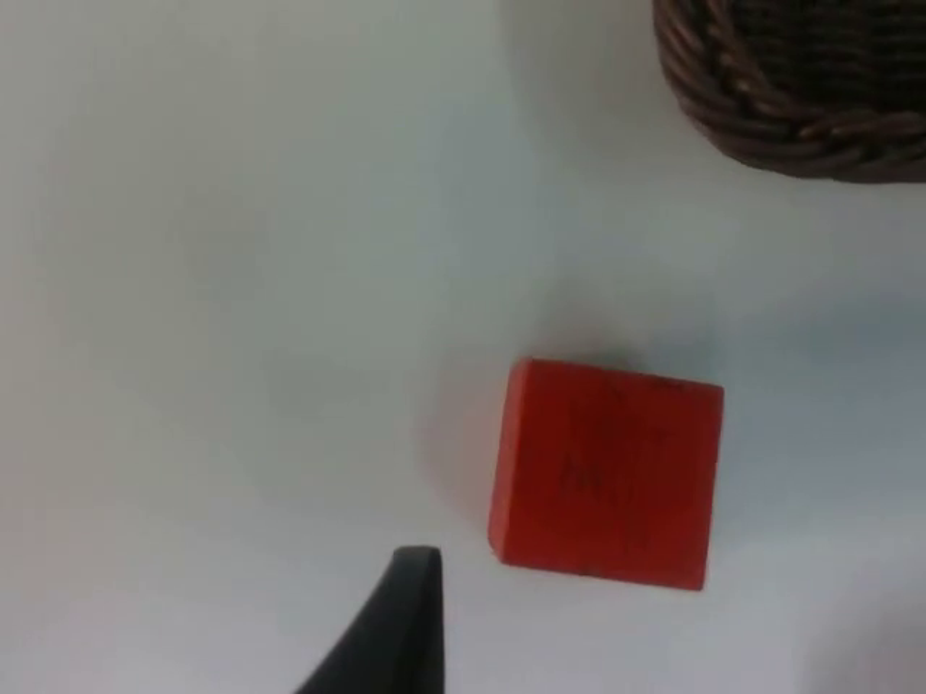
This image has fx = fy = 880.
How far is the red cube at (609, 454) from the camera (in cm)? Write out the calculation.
Real size ≈ 4.9 cm
Edge pixels: (592, 576), (621, 371)
Size in the image = √((621 - 592)² + (576 - 371)²) = 207 px
Distance from the camera = focal length · real size / size in the image = 880 · 4.9 / 207 = 20.8 cm
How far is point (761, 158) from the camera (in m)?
0.196
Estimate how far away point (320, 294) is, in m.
0.258
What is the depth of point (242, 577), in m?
0.250
